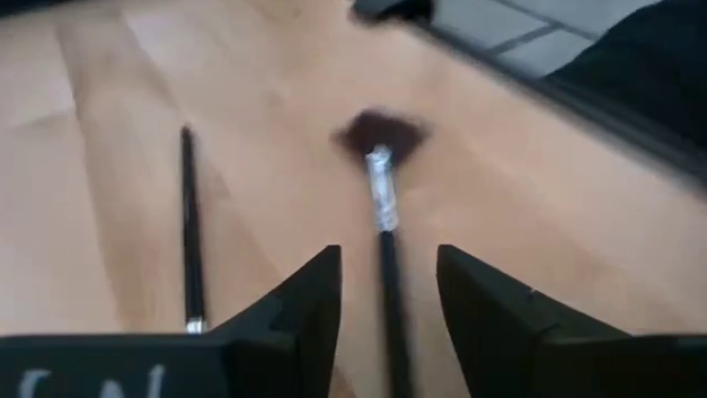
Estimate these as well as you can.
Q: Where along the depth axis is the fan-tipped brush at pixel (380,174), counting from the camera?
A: Approx. 5.9 inches.
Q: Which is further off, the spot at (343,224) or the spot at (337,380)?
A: The spot at (343,224).
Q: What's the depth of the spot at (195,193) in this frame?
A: Approx. 5.8 inches.
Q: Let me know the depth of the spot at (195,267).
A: Approx. 4.9 inches.
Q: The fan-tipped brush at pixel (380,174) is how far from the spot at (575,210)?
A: Approx. 2.9 inches.
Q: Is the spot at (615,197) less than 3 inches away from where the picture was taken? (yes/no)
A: No.
